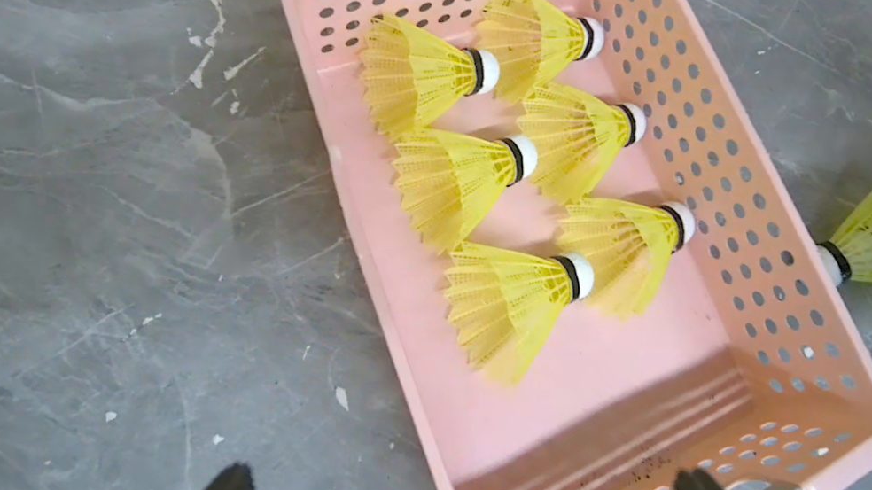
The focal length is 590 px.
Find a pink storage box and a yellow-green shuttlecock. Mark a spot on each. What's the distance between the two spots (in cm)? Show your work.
Pink storage box: pixel (735, 384), depth: about 34.9 cm
Yellow-green shuttlecock: pixel (458, 173), depth: about 29.5 cm
Difference in the image plane: about 20.1 cm
Depth difference = 34.9 - 29.5 = 5.4 cm
Distance = sqrt(difference in the image plane^2 + depth difference^2) = sqrt(20.1^2 + 5.4^2) = 20.8 cm
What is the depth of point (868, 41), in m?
0.47
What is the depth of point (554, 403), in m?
0.32
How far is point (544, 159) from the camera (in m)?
0.35
